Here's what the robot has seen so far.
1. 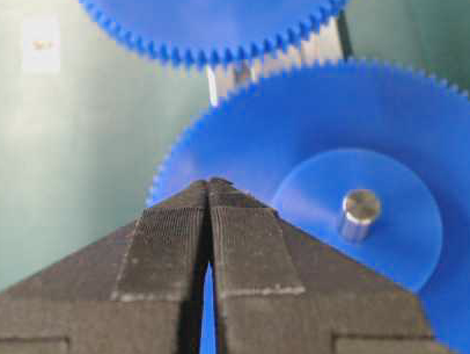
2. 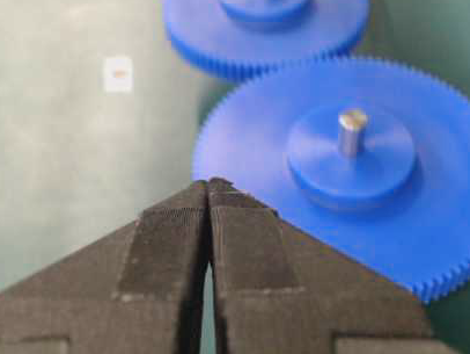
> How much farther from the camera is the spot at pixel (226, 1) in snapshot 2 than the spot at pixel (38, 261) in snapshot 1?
108 millimeters
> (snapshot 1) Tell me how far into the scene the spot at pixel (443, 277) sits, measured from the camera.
about 265 millimeters
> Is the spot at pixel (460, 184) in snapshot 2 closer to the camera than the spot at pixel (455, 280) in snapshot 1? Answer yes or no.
no
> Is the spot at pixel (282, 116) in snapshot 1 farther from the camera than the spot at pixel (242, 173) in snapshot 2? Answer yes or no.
no
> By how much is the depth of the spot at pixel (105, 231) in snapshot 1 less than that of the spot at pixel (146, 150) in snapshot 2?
118 millimeters
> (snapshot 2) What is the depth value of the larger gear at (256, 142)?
about 377 millimeters
